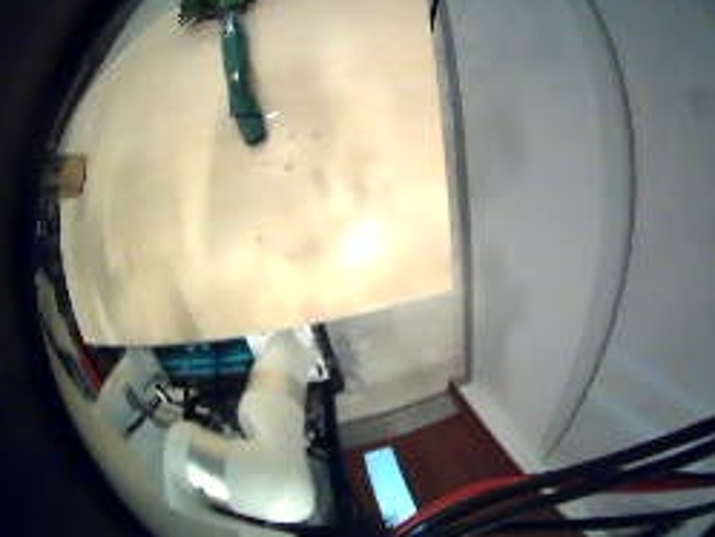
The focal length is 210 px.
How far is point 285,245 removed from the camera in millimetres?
347

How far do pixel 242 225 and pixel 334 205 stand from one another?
0.492 ft

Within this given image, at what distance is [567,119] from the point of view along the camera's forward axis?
1.093ft

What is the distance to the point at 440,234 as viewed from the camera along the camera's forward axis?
1.198 feet

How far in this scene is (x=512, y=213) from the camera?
2.231 feet

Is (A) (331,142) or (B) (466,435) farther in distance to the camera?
(B) (466,435)

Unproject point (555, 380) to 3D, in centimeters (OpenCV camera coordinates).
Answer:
(75.6, 49.6, 57.4)

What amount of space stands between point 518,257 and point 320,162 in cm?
81.3

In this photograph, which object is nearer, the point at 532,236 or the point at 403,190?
the point at 403,190

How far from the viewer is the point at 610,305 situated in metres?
0.326

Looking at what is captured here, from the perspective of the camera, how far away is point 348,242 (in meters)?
0.355

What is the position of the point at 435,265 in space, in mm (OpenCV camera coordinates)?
(143, -4, 383)

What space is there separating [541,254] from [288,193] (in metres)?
0.799

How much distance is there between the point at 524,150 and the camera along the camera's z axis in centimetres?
53.6

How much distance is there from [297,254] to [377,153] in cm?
20.4

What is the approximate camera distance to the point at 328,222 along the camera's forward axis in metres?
0.343

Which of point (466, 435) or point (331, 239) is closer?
point (331, 239)
